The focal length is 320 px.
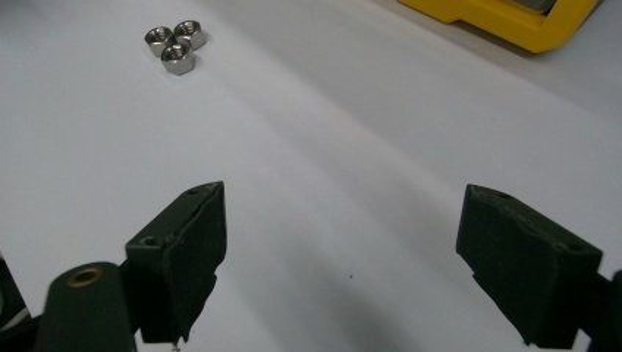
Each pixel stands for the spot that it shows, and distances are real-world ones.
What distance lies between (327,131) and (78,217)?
155 mm

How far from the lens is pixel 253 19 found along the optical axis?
26.3cm

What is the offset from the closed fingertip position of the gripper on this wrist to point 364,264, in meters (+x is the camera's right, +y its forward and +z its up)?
(0.017, 0.042, -0.037)

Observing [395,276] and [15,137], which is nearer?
[395,276]

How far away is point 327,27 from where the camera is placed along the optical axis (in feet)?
0.814

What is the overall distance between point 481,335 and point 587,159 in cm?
11.5

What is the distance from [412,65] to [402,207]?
108mm

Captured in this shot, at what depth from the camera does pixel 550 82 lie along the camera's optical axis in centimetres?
20.0

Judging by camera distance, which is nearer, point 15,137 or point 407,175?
point 407,175

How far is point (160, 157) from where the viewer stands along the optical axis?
20.0 centimetres

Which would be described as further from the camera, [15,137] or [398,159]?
[15,137]

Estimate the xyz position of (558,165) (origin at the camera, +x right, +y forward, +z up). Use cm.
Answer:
(13.4, 17.1, 0.6)

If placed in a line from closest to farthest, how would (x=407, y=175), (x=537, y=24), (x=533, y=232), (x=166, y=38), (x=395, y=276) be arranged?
(x=533, y=232) → (x=395, y=276) → (x=407, y=175) → (x=537, y=24) → (x=166, y=38)

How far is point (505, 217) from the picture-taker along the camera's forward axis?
0.078 meters

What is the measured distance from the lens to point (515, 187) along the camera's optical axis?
0.167 metres

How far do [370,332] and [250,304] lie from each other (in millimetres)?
56

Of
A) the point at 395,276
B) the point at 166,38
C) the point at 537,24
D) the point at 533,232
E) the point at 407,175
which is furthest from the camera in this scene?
the point at 166,38

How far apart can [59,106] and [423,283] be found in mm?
271

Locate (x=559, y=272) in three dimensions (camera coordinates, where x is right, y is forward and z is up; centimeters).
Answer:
(5.1, 6.4, -2.0)

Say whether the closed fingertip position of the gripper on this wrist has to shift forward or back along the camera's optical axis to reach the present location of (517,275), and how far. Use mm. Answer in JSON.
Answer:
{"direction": "back", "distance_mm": 38}

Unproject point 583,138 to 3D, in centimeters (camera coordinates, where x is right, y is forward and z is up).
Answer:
(15.3, 17.8, 2.1)

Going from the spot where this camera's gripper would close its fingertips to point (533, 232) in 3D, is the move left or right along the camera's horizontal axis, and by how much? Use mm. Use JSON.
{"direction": "right", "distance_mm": 41}

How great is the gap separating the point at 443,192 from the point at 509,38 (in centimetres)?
13.2

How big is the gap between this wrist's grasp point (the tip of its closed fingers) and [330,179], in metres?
0.068

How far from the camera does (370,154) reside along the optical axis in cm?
18.5

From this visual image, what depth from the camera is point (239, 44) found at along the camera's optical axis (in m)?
0.248

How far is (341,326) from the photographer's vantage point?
142mm
